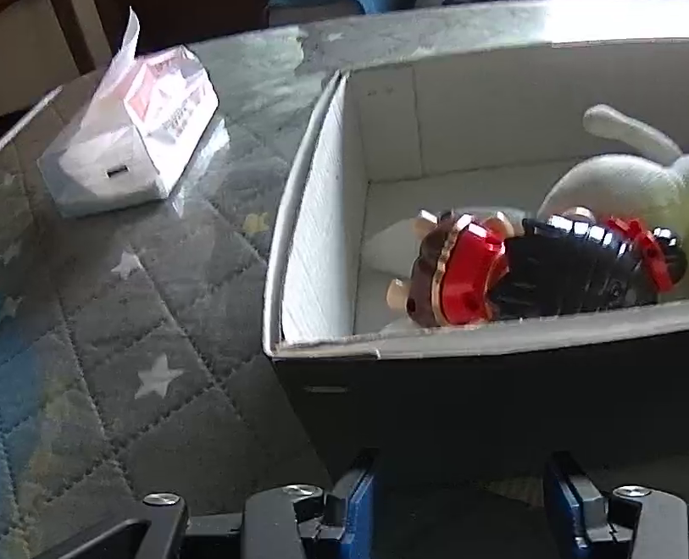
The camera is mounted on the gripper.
Question: Estimate the distance between the camera and pixel (215, 477). Measure in cm.
Answer: 22.2

Question: What's the camera's distance to pixel (482, 363)? Measure in cm.
Answer: 14.8

Question: At what distance from the camera does pixel (26, 176) appear? Measure in cm.
Answer: 48.9

Question: For this photo, is pixel (286, 438) or pixel (193, 115) closer to the camera?
Answer: pixel (286, 438)

Question: Camera distance of pixel (603, 299)? Measure in cm.
Answer: 17.7

Question: Please tell me the depth of pixel (557, 110) as seen from the camera. Measure in cm.
Answer: 29.7

